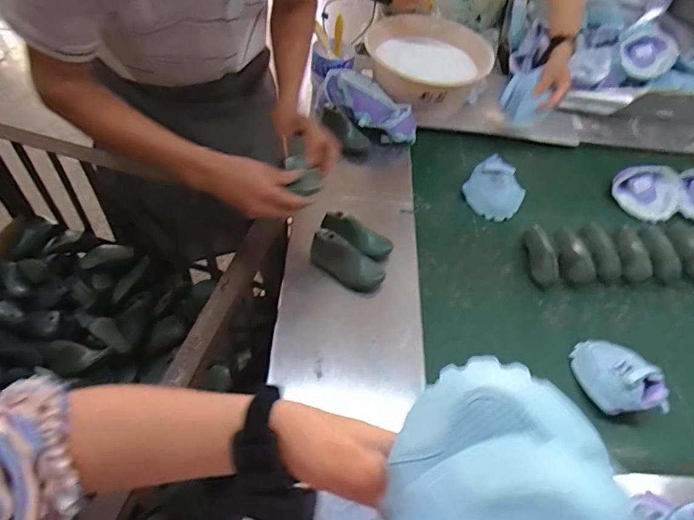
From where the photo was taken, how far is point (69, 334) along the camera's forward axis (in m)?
1.087

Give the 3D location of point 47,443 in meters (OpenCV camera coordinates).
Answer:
(-0.204, 0.125, 0.313)

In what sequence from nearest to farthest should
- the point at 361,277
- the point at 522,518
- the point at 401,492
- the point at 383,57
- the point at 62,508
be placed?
the point at 522,518 → the point at 401,492 → the point at 62,508 → the point at 361,277 → the point at 383,57

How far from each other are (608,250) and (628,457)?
0.396 meters

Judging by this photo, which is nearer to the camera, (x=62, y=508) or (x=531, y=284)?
(x=62, y=508)

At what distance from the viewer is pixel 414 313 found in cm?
80.5

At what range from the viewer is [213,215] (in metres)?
1.046

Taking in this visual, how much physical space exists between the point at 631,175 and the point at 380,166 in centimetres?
57.6

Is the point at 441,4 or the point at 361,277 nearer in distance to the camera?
the point at 361,277

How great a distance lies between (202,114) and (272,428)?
736 mm

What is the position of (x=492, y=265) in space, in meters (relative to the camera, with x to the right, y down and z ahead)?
(0.293, 0.011, 0.924)

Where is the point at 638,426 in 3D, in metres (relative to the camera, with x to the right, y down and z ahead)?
(0.471, 0.270, 0.745)

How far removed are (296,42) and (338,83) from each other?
286 millimetres

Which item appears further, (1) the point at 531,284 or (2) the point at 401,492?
(1) the point at 531,284

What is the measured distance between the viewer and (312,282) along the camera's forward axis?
814 mm

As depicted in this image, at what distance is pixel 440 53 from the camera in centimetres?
112.8

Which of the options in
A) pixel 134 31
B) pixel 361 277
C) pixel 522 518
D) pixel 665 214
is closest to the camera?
pixel 522 518

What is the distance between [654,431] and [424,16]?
100.9cm

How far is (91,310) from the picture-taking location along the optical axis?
111.5 cm

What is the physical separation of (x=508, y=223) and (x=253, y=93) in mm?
595

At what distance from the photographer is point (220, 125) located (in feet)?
3.068

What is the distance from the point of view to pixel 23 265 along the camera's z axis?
3.605 ft

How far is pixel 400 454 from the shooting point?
28.9 centimetres
